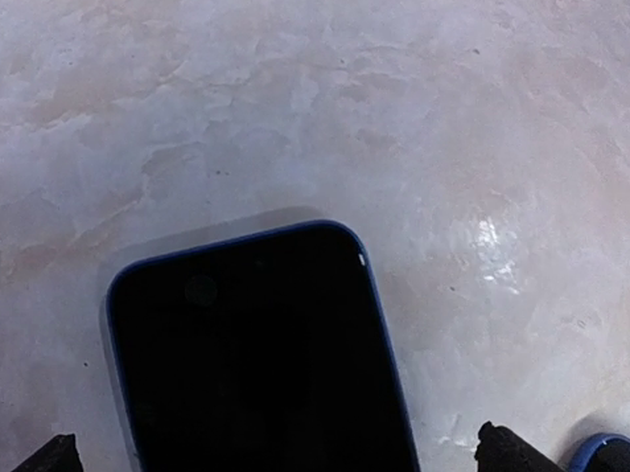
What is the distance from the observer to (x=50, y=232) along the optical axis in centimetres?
12.7

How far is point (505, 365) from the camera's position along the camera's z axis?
13.0 cm

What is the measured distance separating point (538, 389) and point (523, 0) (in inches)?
6.14

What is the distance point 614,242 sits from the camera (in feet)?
0.48

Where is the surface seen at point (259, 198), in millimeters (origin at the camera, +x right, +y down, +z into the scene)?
(-16, -11, 136)

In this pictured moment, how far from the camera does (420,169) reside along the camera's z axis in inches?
5.68

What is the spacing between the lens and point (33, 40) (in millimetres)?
145

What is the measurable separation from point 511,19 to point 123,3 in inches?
6.11

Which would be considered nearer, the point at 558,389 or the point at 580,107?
the point at 558,389

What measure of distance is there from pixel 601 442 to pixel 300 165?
129mm

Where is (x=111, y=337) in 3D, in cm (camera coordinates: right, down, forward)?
(-5.4, 2.8, 11.5)

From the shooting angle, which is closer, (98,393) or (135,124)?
(98,393)

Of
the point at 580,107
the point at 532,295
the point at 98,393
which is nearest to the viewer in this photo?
the point at 98,393

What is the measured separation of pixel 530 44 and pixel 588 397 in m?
0.13

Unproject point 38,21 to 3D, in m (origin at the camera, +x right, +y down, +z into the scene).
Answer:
(-0.107, -0.085, 0.147)

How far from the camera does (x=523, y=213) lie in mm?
144

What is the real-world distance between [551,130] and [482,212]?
48 millimetres

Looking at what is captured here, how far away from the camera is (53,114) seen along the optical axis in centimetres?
13.7

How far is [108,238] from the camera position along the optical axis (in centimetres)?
12.9

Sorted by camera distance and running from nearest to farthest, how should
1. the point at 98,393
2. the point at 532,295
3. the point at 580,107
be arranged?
the point at 98,393
the point at 532,295
the point at 580,107

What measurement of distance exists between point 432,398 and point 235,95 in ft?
0.36

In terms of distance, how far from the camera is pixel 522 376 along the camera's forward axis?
0.13 m
